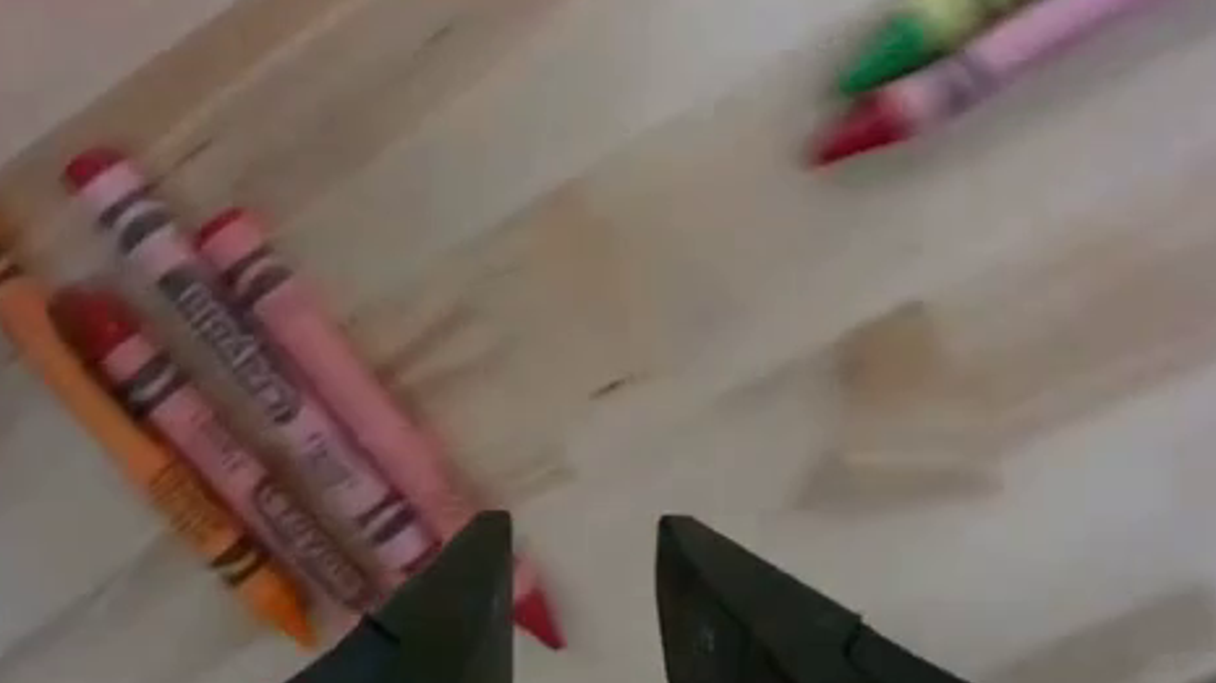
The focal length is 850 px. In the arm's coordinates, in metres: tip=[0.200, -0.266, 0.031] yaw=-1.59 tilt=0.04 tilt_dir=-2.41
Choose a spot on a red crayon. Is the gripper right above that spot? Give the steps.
Red crayon: at (270, 291)
Spot straight below the gripper: (567, 438)
Error right in the image ≈ -0.046 m
Error up in the image ≈ 0.025 m
Image right, in the arm's axes = (cos(yaw), sin(yaw)) = (cos(-1.59), sin(-1.59)) = (-0.019, -1.000)
Image up, in the arm's axes = (-sin(yaw), cos(yaw)) = (1.000, -0.019)
Move = error right × image right + error up × image up = -0.046 × (-0.019, -1.000) + 0.025 × (1.000, -0.019) = (0.026, 0.046) m
Goal = tip + move = (0.200, -0.266) + (0.026, 0.046) = (0.226, -0.220) m
Length of the move = √(0.026² + 0.046²) = 0.053 m
Lined up (within 0.02 m)? 0.053 ≥ 0.02, so no
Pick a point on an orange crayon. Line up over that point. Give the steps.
Orange crayon: at (9, 294)
Spot straight below the gripper: (567, 438)
Error right in the image ≈ -0.089 m
Error up in the image ≈ 0.025 m
Image right, in the arm's axes = (cos(yaw), sin(yaw)) = (cos(-1.59), sin(-1.59)) = (-0.019, -1.000)
Image up, in the arm's axes = (-sin(yaw), cos(yaw)) = (1.000, -0.019)
Move = error right × image right + error up × image up = -0.089 × (-0.019, -1.000) + 0.025 × (1.000, -0.019) = (0.027, 0.089) m
Goal = tip + move = (0.200, -0.266) + (0.027, 0.089) = (0.227, -0.177) m
Length of the move = √(0.027² + 0.089²) = 0.093 m
Already lined up (within 0.02 m)? 0.093 ≥ 0.02, so no
